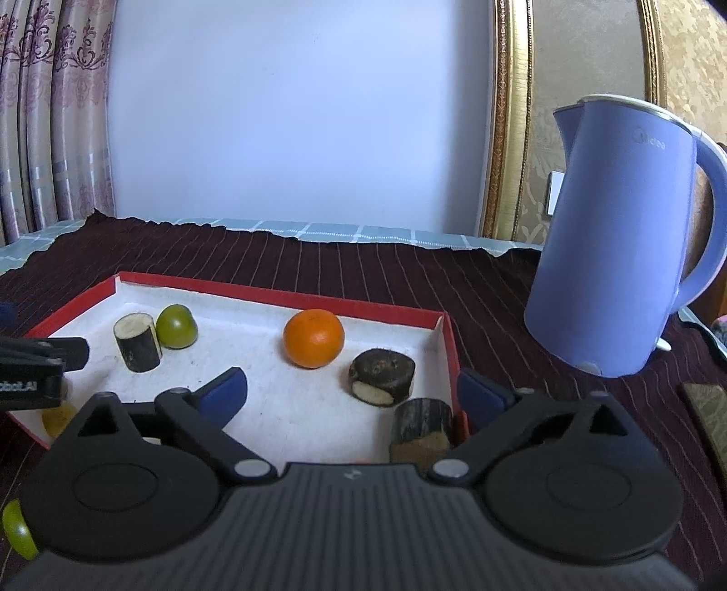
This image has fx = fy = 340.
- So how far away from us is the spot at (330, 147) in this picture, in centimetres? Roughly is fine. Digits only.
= 77
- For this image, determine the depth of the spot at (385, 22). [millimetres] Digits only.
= 604
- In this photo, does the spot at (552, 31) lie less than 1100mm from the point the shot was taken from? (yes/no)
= yes
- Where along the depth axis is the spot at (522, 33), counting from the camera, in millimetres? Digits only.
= 455
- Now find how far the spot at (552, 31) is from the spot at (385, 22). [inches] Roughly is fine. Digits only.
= 15
